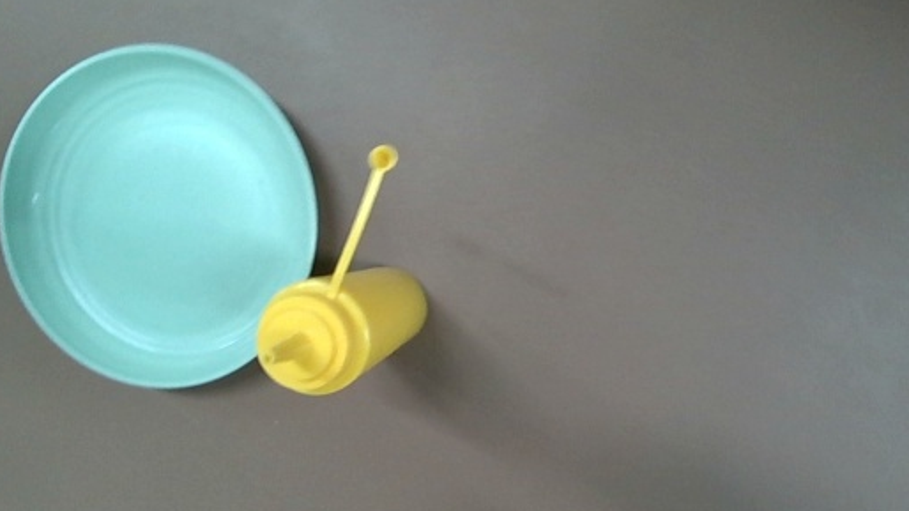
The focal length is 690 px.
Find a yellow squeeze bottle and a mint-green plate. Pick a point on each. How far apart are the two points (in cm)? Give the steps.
Yellow squeeze bottle: at (328, 329), depth: about 26.4 cm
Mint-green plate: at (156, 205), depth: about 41.9 cm
Difference in the image plane: about 15.5 cm
Depth difference = 41.9 - 26.4 = 15.5 cm
Distance = sqrt(difference in the image plane^2 + depth difference^2) = sqrt(15.5^2 + 15.5^2) = 21.9 cm
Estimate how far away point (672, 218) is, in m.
0.390
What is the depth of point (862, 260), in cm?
38.1
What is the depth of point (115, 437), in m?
0.446
